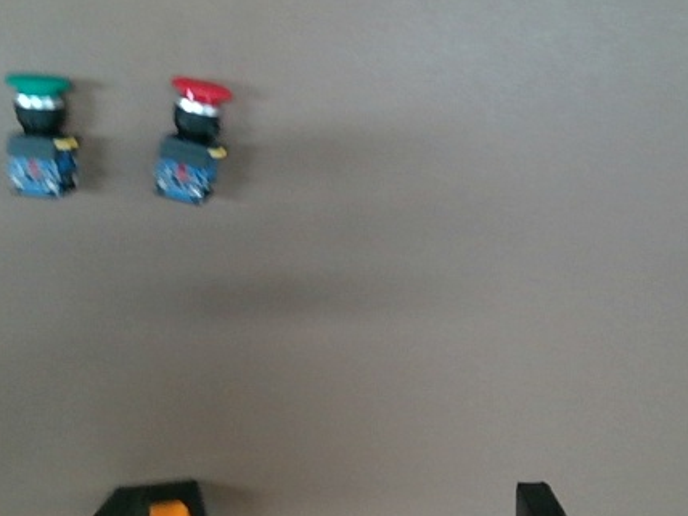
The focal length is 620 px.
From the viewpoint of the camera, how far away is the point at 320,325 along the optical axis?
0.466 meters

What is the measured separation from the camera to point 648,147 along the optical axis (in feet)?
1.355

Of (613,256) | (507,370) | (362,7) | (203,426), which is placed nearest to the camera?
(362,7)

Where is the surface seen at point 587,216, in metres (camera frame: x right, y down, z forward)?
(0.171, -0.029, 0.428)

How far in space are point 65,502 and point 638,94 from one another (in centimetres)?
54.6

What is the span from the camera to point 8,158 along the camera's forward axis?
1.389 feet

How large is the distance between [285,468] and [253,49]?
1.049ft

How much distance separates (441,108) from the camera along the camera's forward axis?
0.418 meters

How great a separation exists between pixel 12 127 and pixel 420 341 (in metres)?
0.328

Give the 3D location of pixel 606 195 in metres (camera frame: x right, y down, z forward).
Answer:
(0.183, -0.044, 0.424)

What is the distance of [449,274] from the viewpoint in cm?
44.8

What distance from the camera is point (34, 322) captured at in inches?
19.08

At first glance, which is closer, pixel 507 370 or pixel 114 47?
pixel 114 47

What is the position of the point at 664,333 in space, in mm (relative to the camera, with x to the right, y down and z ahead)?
(237, 56, 446)

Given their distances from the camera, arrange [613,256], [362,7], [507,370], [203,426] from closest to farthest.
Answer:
[362,7] < [613,256] < [507,370] < [203,426]

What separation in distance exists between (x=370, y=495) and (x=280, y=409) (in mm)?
105

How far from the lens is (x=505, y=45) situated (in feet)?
1.326

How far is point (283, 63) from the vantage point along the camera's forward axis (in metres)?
0.420

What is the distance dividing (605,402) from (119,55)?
43.1 cm

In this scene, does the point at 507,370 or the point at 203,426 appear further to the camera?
the point at 203,426

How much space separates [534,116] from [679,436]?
0.900 feet

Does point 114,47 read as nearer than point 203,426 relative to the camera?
Yes

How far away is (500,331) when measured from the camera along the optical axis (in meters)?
0.456
